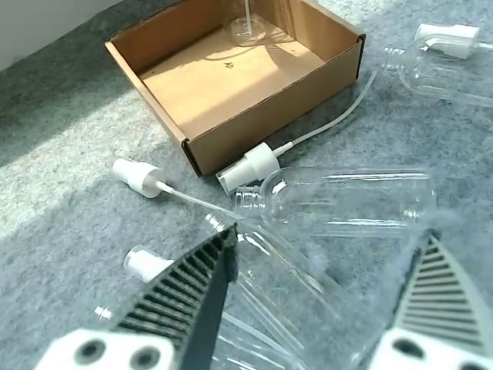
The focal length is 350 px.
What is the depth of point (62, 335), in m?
0.216
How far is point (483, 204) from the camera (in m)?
0.213
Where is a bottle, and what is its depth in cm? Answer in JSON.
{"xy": [309, 200], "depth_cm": 23.4}
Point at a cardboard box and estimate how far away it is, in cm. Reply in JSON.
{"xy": [219, 95], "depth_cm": 30.0}
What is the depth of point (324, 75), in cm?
24.8
